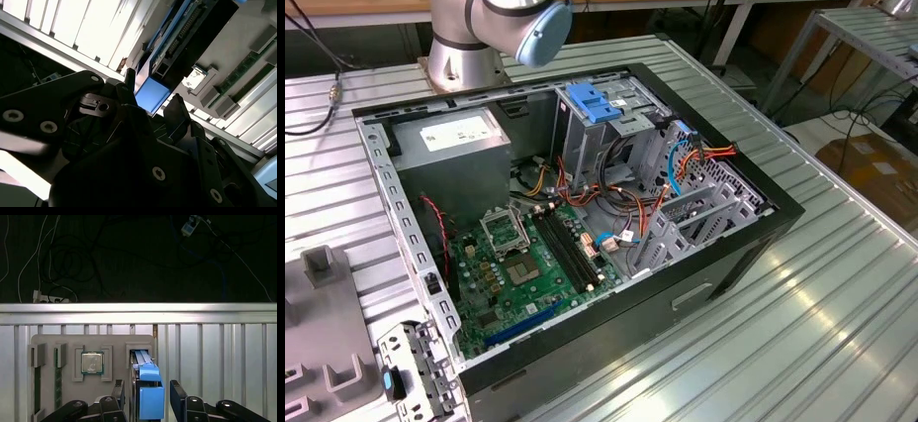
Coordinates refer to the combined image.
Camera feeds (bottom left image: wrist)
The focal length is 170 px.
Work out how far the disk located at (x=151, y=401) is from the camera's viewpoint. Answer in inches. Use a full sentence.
The distance between the lens and the disk located at (x=151, y=401) is 5.5 inches.
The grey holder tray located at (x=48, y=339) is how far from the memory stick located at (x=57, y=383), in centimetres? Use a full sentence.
In the real scene, the memory stick located at (x=57, y=383) and the grey holder tray located at (x=48, y=339) are separated by 7.3 centimetres, point to point.
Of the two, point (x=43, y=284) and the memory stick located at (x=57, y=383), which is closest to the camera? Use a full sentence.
Of point (x=43, y=284) and the memory stick located at (x=57, y=383), the lower depth value goes to the memory stick located at (x=57, y=383).
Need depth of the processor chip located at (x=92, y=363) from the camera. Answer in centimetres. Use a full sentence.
The depth of the processor chip located at (x=92, y=363) is 27.5 centimetres.
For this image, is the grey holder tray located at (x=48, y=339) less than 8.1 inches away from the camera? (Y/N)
N
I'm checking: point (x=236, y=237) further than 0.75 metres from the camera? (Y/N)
Y
